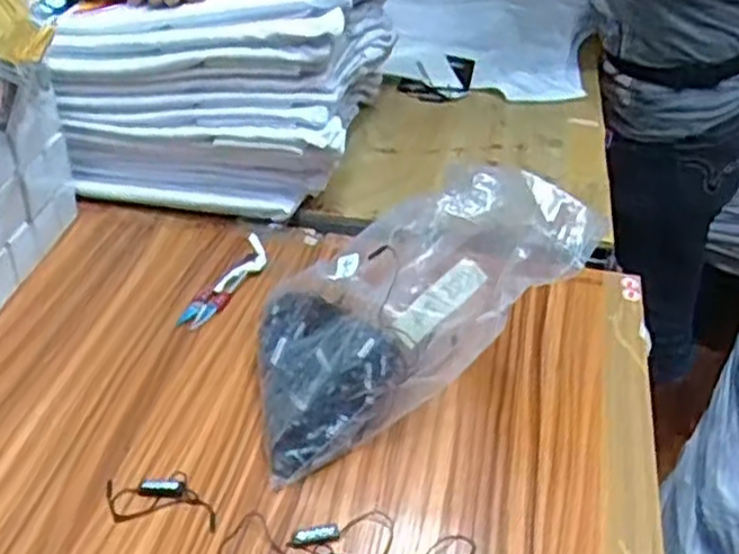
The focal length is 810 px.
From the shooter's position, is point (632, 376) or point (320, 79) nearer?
point (632, 376)

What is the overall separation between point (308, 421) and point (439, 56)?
701 millimetres

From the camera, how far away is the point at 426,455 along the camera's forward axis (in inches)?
21.32

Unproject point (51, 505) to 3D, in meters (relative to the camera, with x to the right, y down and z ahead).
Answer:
(-0.194, 0.139, 0.496)

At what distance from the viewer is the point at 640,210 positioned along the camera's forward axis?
3.773 feet

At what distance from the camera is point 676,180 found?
1131mm

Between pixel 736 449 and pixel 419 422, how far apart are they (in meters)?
0.467

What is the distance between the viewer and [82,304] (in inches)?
26.29

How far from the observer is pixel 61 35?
70.8 cm

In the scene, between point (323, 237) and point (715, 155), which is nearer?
point (323, 237)

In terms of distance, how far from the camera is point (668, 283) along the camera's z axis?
1.254 m

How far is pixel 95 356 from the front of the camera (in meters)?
0.614

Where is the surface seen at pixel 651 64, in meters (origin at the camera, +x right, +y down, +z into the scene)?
(0.373, -0.281, 1.071)

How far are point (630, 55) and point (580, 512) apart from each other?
2.499 feet

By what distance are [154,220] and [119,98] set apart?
119 millimetres

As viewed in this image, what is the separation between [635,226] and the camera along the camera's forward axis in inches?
45.95

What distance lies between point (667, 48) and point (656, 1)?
3.16 inches

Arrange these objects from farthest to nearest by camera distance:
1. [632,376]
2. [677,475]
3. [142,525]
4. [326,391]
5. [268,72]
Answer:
1. [677,475]
2. [268,72]
3. [632,376]
4. [326,391]
5. [142,525]

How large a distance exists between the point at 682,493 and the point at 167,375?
0.701 metres

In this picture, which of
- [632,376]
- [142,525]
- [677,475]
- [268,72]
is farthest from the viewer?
[677,475]

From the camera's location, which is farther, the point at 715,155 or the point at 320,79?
the point at 715,155

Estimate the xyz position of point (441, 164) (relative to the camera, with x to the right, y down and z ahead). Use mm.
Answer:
(78, -122, 883)

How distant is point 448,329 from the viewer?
0.581 m
